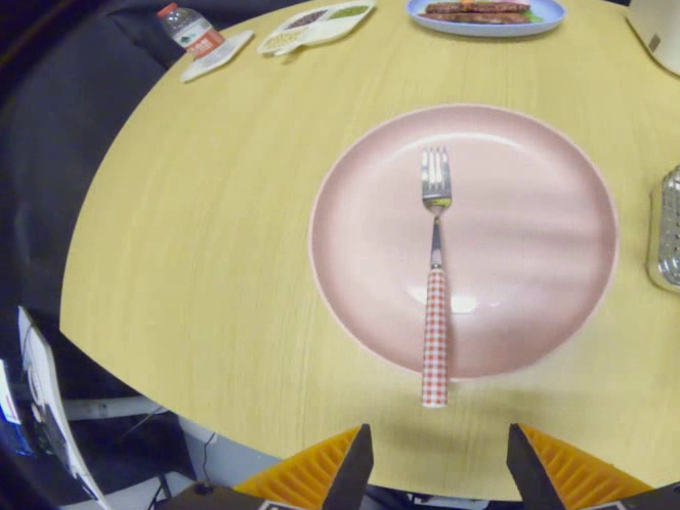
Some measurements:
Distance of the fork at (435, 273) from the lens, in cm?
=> About 18.6cm.
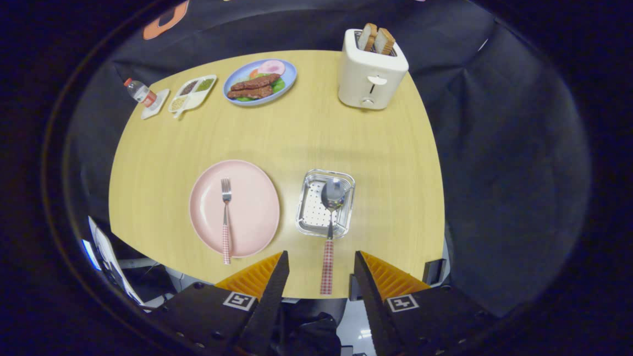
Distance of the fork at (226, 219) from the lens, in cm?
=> About 29.8cm.
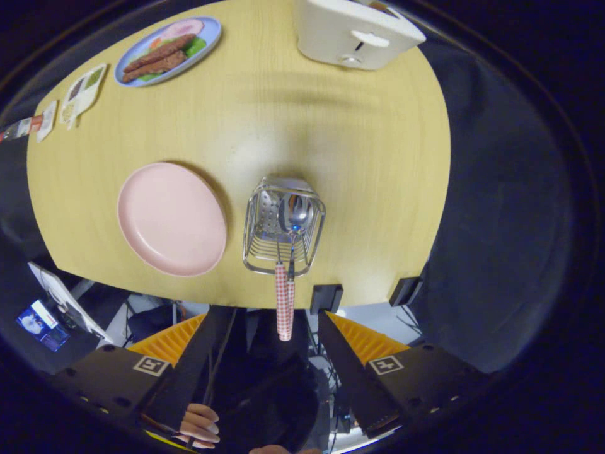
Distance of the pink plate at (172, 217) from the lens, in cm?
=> About 26.9cm.
